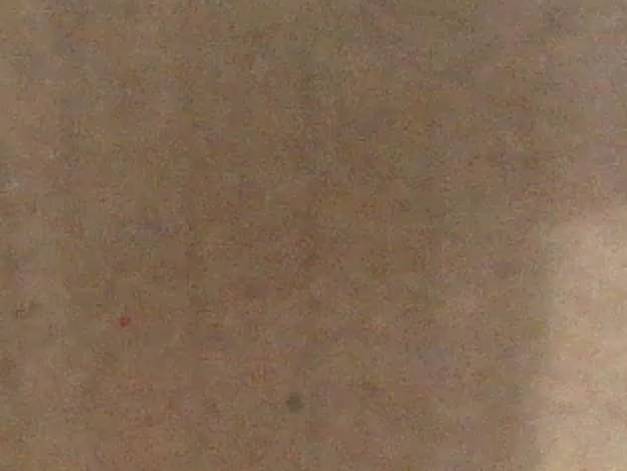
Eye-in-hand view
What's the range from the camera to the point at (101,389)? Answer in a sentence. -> The point at (101,389) has a depth from the camera of 4.7 centimeters.
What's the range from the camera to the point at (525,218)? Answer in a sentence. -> The point at (525,218) has a depth from the camera of 4.8 centimeters.
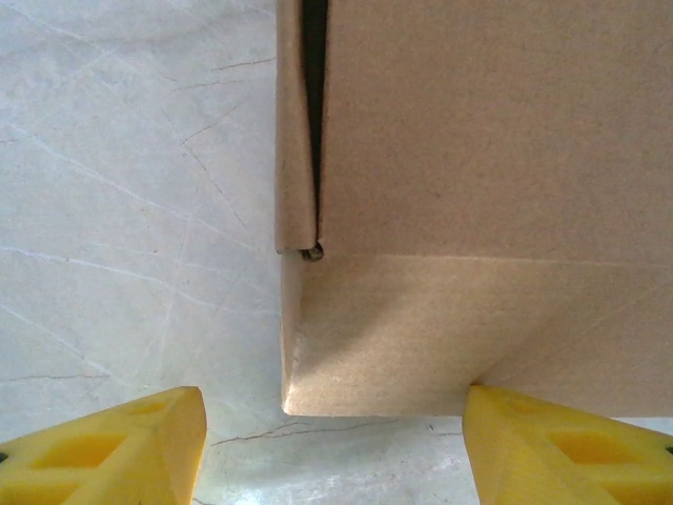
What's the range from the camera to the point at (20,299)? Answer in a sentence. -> The point at (20,299) has a depth from the camera of 10.0 centimeters.
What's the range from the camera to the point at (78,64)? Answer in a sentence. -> The point at (78,64) has a depth from the camera of 10.3 centimeters.
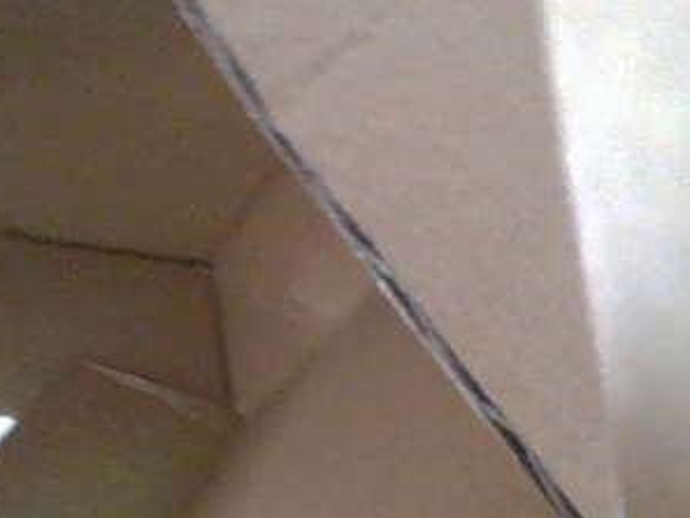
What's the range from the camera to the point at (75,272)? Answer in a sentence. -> The point at (75,272) has a depth from the camera of 24.2 centimeters.
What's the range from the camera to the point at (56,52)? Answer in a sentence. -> The point at (56,52) has a depth from the camera of 19.9 centimeters.
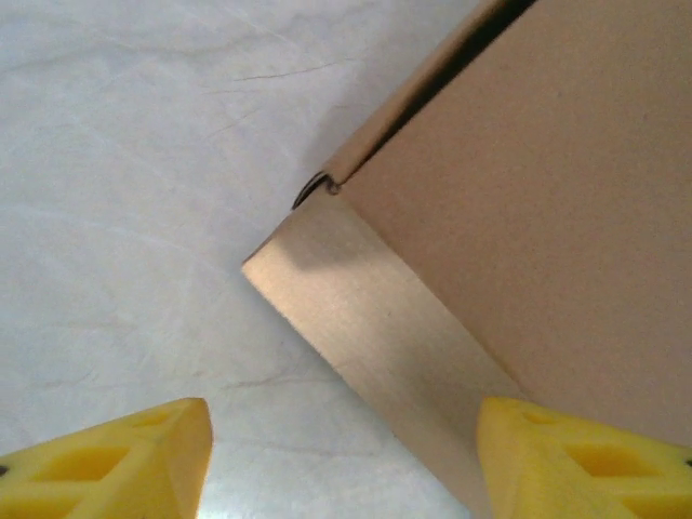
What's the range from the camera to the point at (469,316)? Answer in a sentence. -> The point at (469,316) has a depth from the camera of 9.8 centimeters.
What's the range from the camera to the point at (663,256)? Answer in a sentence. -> The point at (663,256) has a depth from the camera of 10.4 centimeters.
